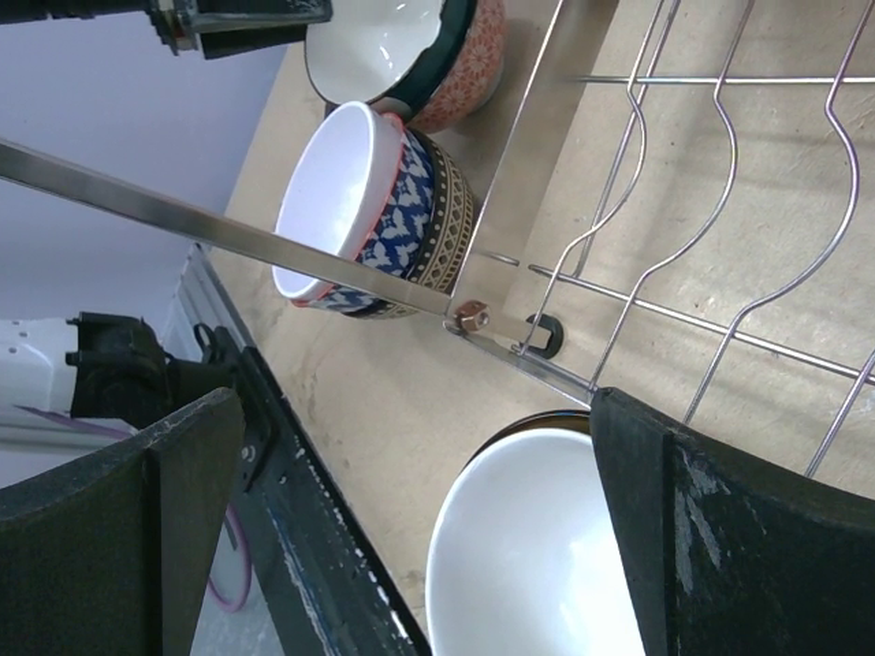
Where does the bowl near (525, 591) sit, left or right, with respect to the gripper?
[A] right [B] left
[A]

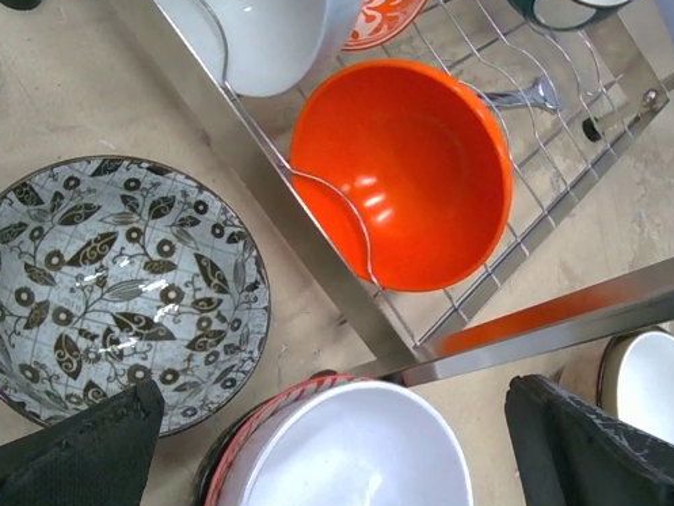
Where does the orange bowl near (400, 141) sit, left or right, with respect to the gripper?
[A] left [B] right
[B]

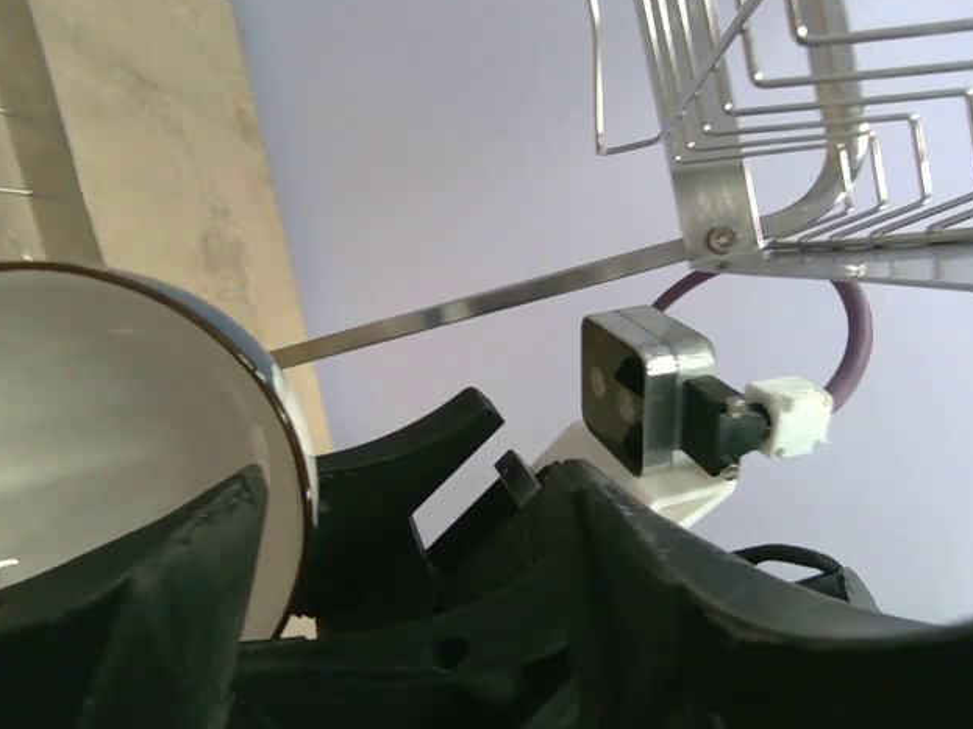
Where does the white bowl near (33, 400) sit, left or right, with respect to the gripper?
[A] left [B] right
[A]

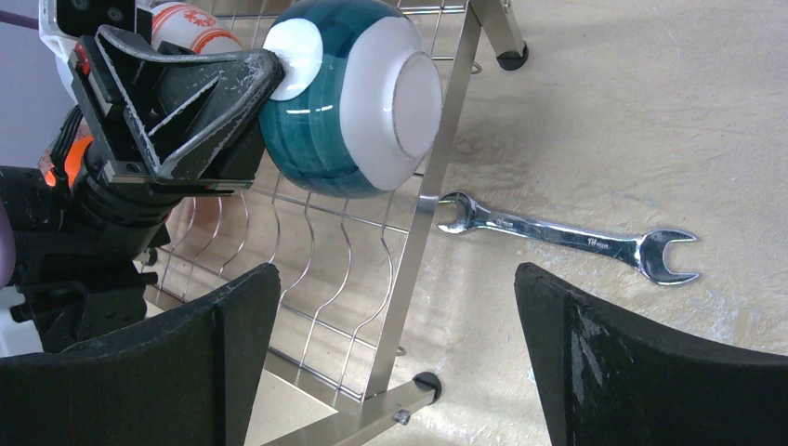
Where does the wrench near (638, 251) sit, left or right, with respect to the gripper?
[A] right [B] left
[A]

